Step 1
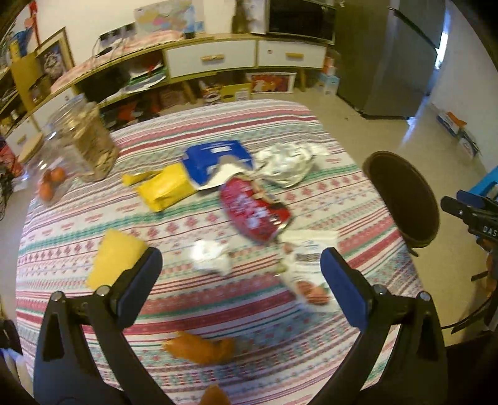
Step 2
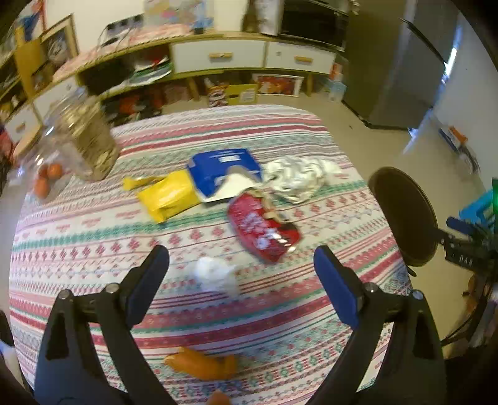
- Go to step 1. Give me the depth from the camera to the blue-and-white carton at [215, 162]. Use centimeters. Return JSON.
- {"answer_cm": 25.7}
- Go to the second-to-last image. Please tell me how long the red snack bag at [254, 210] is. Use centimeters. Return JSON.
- {"answer_cm": 8.5}
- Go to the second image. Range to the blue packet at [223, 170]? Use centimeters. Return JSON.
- {"answer_cm": 24.8}
